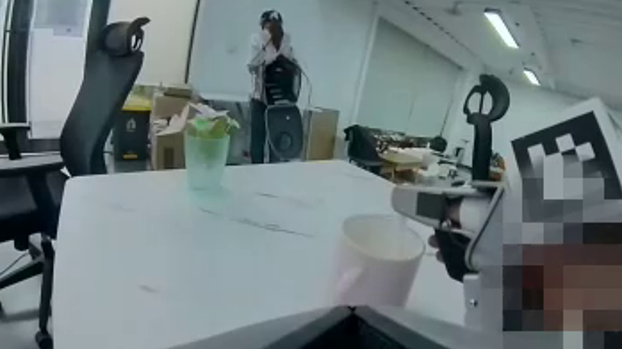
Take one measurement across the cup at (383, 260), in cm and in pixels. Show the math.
True size: about 6.7 cm
Opposite edges: (342, 255), (419, 266)
Apparent size = sqrt((419 - 342)^2 + (266 - 255)^2) = 78 px
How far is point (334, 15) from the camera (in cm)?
309.0
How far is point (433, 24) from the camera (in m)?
4.151
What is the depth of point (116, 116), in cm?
78.3
